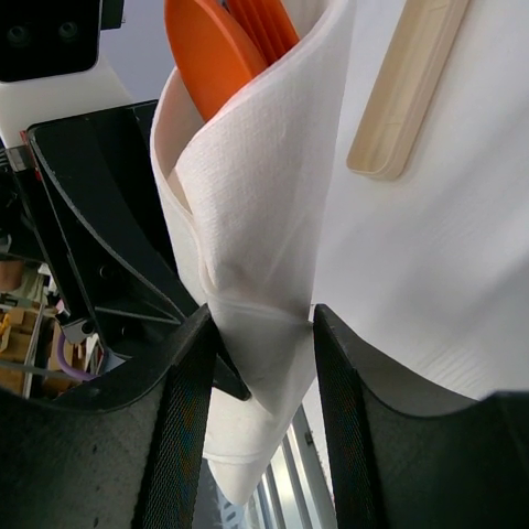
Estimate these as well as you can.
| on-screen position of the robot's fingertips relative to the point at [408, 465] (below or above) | above |
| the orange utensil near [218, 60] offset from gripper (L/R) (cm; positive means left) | 0.8 |
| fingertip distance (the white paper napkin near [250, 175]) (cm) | 6.4 |
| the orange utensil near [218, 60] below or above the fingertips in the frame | above |
